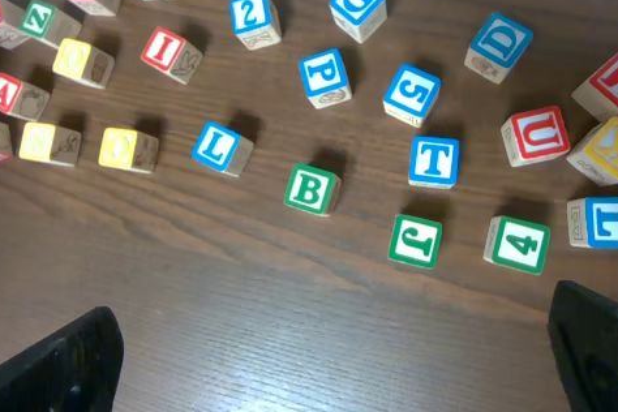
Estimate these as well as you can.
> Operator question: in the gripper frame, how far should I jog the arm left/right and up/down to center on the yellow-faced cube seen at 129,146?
The gripper should go 14.7 centimetres to the left and 4.3 centimetres down.
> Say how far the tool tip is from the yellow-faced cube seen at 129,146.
That's about 27.6 centimetres.
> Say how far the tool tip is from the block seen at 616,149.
That's about 24.7 centimetres.
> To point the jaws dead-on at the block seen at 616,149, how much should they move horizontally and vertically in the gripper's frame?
The in-plane displacement from the gripper axis to the block seen at 616,149 amounts to 17.9 centimetres to the right and 2.1 centimetres down.
